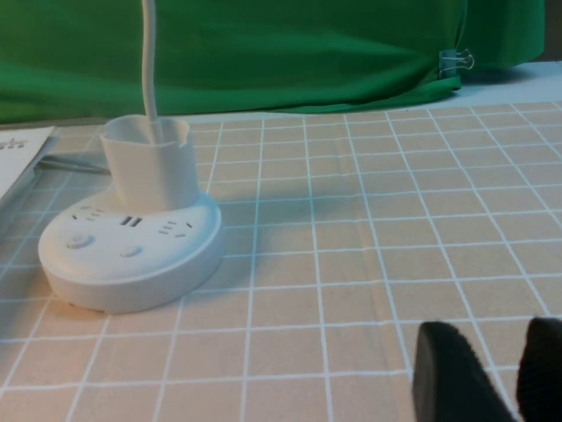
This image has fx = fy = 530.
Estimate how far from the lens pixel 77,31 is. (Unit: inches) about 24.0 in
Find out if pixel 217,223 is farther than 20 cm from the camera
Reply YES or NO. YES
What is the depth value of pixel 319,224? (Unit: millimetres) about 437 mm
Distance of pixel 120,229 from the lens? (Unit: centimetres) about 39.2 cm
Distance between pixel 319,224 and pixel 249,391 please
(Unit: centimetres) about 17.0 cm
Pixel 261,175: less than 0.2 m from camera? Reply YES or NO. NO
